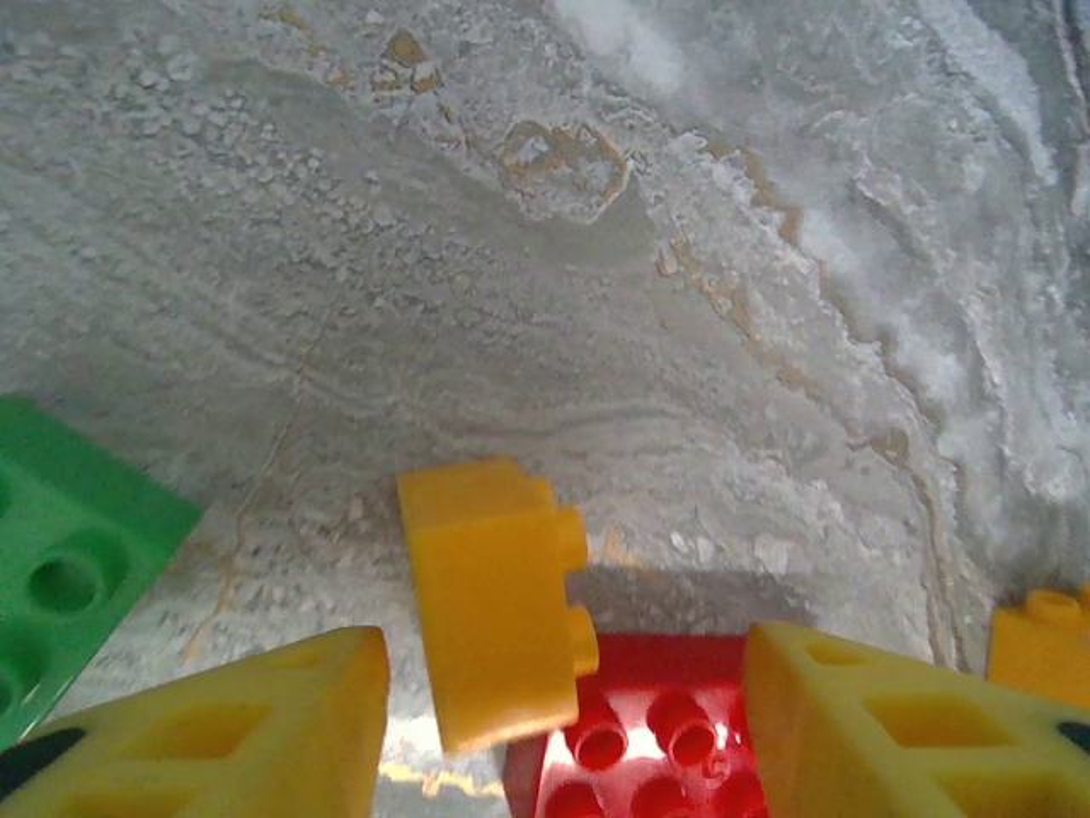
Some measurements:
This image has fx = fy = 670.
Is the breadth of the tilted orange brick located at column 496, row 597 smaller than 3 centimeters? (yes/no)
Yes.
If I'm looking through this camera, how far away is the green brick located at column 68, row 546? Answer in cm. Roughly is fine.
Roughly 8 centimeters.
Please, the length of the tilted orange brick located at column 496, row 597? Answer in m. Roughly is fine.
Roughly 0.04 meters.
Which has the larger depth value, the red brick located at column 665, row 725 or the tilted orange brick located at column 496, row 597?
The red brick.
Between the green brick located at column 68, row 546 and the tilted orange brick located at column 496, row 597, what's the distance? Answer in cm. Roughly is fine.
Roughly 5 centimeters.
